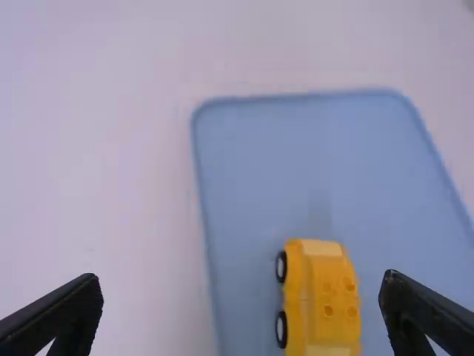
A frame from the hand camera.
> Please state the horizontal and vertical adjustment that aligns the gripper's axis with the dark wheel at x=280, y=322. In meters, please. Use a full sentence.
In the gripper's frame, pointing the fingers straight at the dark wheel at x=280, y=322 calls for a shift of 0.034 meters to the right and 0.136 meters down.
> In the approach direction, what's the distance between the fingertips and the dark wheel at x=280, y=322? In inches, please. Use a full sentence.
For the fingertips to be even with the dark wheel at x=280, y=322, the arm must advance 3.7 inches.
